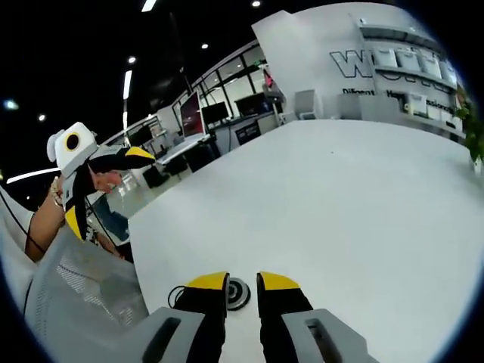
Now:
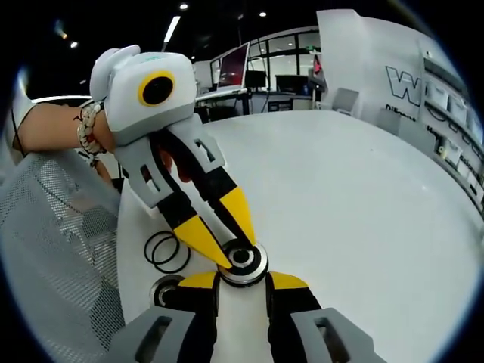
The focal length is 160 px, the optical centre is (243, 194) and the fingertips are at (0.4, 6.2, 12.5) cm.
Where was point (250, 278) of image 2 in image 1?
[239, 302]
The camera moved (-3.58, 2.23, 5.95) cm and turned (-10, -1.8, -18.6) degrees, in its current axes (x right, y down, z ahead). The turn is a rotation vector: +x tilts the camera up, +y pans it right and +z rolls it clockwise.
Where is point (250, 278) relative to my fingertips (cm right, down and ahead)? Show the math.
In image 1: (239, 302)
Lens distortion: too large to triangulate
Estimated depth ~ 10.8 cm
Right of the camera ~ 0.5 cm
Down from the camera ~ 6.2 cm
Offset = (right, down, depth) - fingertips = (0.5, 6.2, 10.8) - (0.4, 6.2, 12.5) = (0.1, 0.0, -1.7) cm
If I closed now, would that point be between the fingertips? yes
